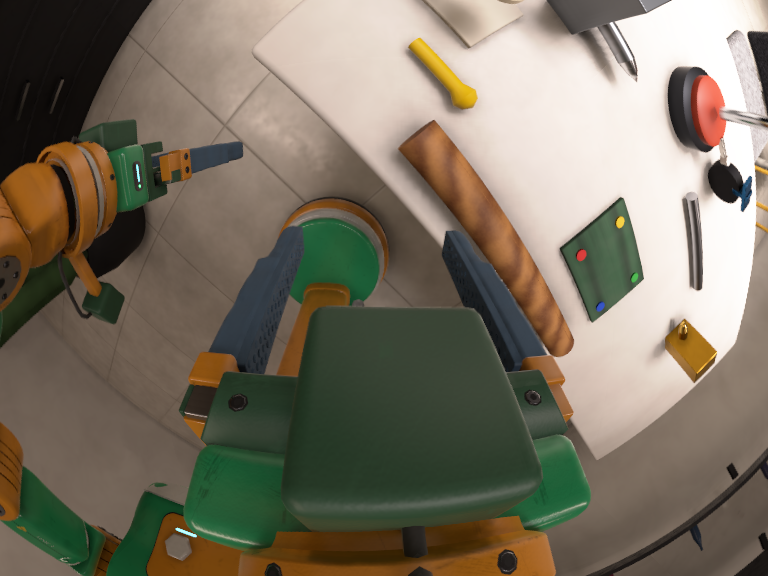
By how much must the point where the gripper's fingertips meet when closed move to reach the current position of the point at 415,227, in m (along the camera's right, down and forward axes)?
(0.125, -0.203, 0.930)

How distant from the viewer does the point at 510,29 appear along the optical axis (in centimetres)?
19.6

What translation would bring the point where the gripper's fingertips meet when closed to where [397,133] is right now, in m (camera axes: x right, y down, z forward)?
(0.019, -0.123, 0.093)

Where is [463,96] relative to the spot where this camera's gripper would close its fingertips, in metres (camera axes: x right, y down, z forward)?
(0.077, -0.144, 0.051)

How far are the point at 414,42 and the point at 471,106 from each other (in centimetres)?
8.1

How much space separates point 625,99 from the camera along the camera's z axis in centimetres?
21.8

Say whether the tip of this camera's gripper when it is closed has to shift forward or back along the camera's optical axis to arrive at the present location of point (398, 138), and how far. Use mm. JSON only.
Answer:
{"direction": "forward", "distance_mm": 95}

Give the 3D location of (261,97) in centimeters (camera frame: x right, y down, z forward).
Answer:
(-43.3, -67.4, 82.5)

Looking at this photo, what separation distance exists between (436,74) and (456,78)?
1.9cm

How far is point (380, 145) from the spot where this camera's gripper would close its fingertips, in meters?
0.15

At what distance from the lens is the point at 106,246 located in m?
0.78

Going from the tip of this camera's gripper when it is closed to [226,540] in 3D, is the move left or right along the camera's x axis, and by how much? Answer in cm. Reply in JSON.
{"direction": "left", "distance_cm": 2.1}

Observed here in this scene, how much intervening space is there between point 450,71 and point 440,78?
0.01 meters

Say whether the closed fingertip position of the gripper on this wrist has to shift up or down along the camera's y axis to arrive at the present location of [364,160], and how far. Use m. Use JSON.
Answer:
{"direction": "up", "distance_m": 0.101}

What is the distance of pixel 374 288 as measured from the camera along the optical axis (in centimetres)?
100.8

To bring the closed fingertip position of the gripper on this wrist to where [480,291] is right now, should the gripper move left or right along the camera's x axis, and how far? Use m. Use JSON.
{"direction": "right", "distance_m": 0.045}

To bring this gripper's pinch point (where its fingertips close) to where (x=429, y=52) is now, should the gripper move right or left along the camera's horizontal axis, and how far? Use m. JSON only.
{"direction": "right", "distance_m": 0.047}

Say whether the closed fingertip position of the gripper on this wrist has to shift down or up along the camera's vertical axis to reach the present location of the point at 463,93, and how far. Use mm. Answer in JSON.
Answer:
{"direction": "up", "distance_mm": 147}

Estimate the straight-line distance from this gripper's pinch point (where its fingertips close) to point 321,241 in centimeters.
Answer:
77.4

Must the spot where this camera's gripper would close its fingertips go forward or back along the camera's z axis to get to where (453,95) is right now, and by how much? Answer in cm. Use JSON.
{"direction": "forward", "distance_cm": 5.8}
